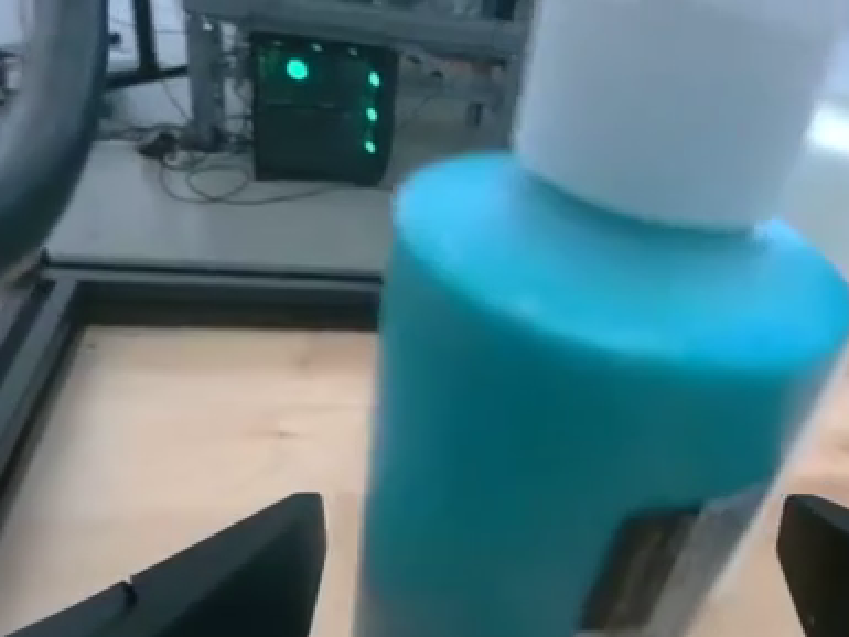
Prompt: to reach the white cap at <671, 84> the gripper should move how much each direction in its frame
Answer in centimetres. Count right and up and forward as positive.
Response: +0.3, +6.0, -3.8

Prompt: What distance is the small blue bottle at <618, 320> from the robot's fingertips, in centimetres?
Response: 5.9

